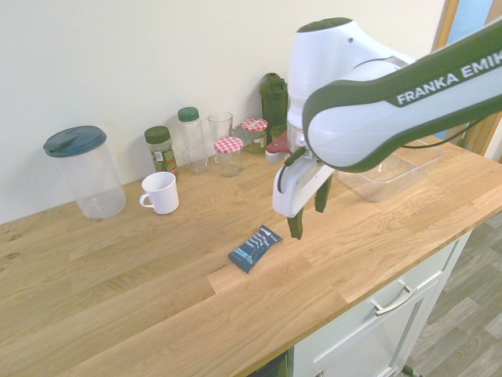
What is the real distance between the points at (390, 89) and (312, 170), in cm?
22.5
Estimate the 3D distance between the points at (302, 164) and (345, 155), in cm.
14.3
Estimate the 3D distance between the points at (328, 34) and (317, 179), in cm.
22.1
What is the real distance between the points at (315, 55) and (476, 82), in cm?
18.4
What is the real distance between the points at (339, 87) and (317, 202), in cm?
34.4
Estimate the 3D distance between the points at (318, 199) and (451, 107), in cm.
37.2
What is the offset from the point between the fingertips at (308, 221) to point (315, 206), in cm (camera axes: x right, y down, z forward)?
1.9, -2.8, 2.4
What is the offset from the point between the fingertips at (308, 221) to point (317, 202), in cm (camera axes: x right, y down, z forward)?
2.0, -3.6, 1.5
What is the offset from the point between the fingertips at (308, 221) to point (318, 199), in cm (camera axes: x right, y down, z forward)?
2.2, -4.1, 0.9
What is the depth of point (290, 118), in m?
0.448
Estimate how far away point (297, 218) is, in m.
0.525
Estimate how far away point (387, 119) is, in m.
0.276
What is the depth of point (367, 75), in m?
0.313
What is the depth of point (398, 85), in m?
0.260
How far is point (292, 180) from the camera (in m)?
0.436
